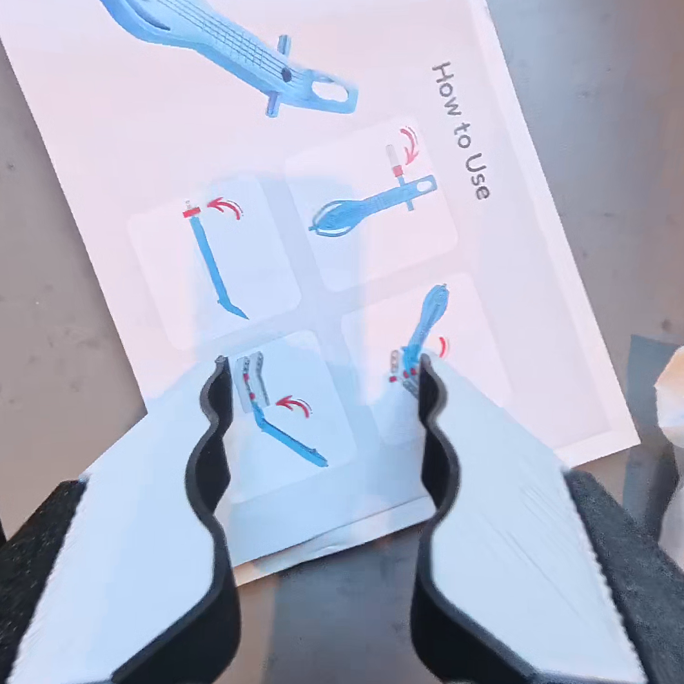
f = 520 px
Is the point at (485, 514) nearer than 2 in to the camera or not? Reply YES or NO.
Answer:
NO
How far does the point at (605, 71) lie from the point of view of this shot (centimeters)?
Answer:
About 16.9 cm
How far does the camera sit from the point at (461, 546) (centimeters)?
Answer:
About 7.6 cm
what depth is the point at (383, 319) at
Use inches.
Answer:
About 6.2 in
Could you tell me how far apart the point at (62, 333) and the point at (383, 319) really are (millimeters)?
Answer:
About 97 mm
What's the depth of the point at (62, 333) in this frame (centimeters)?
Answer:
About 15.7 cm
